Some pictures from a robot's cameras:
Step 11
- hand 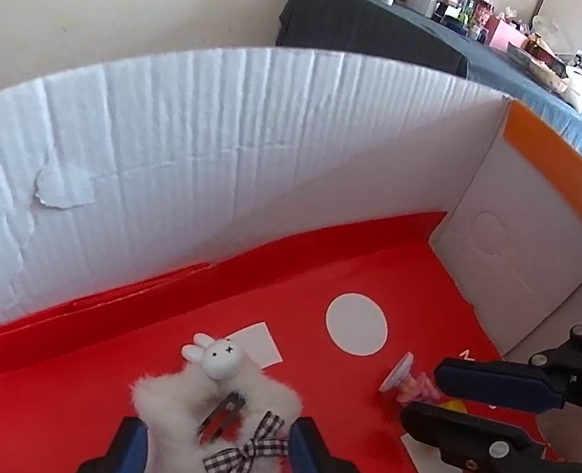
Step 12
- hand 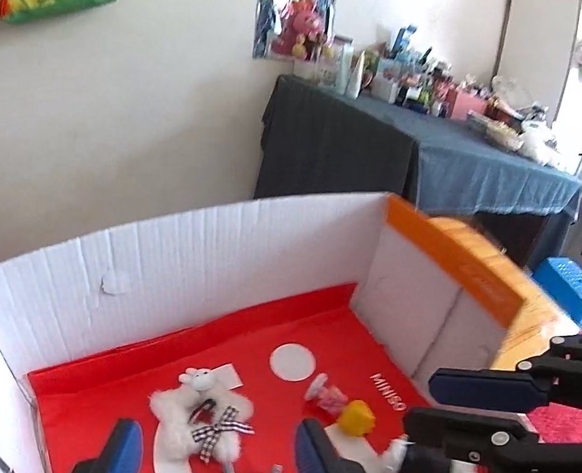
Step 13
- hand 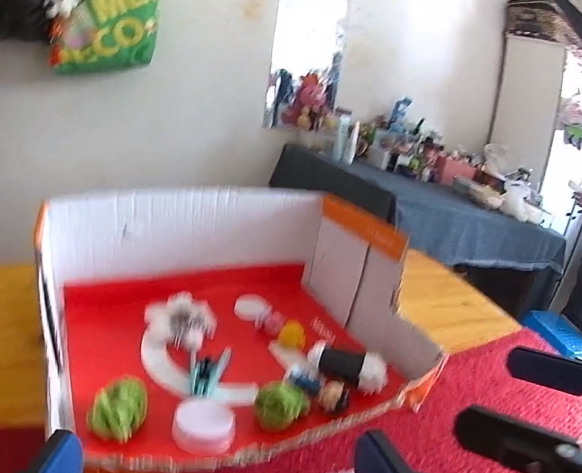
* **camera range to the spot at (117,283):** 32.4 centimetres
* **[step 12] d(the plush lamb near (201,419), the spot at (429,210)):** 85.5 centimetres
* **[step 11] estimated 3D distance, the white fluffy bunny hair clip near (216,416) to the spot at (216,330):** 4.3 centimetres
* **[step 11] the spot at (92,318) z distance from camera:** 12.5 centimetres
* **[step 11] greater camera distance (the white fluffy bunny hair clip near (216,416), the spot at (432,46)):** the spot at (432,46)
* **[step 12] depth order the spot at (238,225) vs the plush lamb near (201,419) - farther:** the spot at (238,225)
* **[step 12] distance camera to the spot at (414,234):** 26.3 centimetres
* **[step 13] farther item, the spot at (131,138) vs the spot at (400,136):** the spot at (400,136)
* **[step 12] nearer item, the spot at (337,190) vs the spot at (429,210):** the spot at (429,210)
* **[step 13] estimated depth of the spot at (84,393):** 22.1 centimetres
